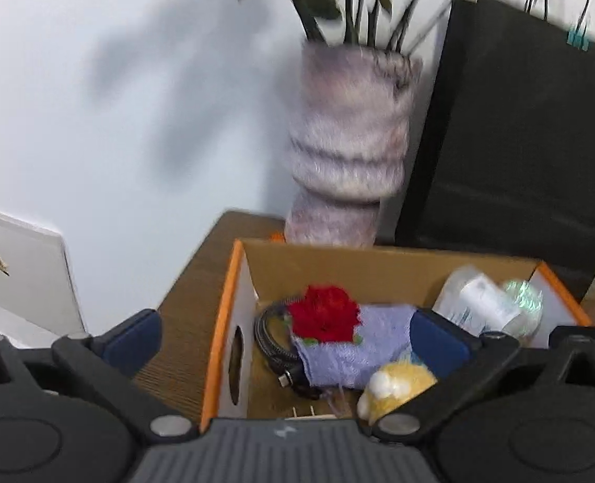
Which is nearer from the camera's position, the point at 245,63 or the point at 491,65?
the point at 491,65

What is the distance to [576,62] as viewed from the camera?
29.0 cm

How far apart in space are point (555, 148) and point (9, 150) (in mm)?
862

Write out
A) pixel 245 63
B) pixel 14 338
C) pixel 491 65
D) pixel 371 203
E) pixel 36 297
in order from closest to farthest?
pixel 491 65
pixel 371 203
pixel 245 63
pixel 36 297
pixel 14 338

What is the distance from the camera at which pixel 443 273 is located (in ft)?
1.215

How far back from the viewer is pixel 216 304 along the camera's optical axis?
1.211 ft

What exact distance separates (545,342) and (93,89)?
679 mm

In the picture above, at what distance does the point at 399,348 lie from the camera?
0.331 meters

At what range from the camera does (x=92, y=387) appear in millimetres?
69

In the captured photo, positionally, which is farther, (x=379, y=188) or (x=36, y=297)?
(x=36, y=297)

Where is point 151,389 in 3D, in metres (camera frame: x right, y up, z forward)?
(-0.112, -0.117, 0.274)

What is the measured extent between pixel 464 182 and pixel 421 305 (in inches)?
5.29

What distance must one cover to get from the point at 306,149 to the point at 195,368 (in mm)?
227

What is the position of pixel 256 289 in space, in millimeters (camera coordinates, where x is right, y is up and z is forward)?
(-39, -45, 370)

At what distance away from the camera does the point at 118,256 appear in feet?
2.161

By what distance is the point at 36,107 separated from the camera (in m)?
0.530

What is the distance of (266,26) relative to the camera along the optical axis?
42.5cm

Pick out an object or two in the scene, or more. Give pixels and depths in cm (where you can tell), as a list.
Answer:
- cardboard box [224, 326]: 25.0 cm
- dark cable [272, 342]
